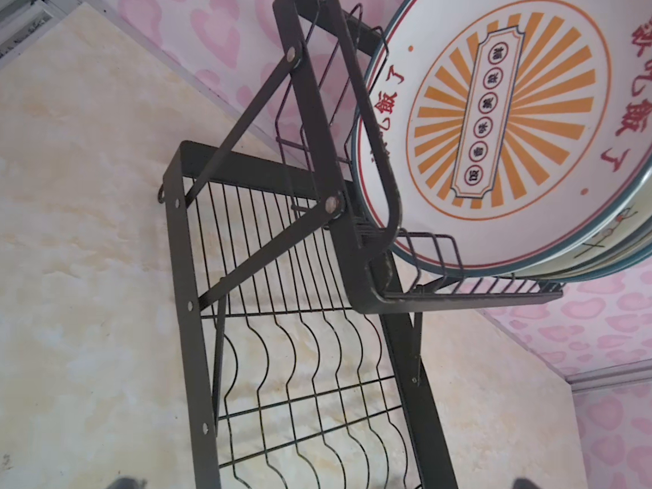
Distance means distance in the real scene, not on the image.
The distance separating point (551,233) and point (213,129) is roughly 0.42 m.
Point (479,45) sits 0.26 m from the camera.
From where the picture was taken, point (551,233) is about 0.21 m away.
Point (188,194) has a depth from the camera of 0.35 m.
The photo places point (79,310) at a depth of 0.32 m.
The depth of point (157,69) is 0.49 m.
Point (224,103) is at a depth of 0.55 m.
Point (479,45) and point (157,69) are 0.39 m apart.
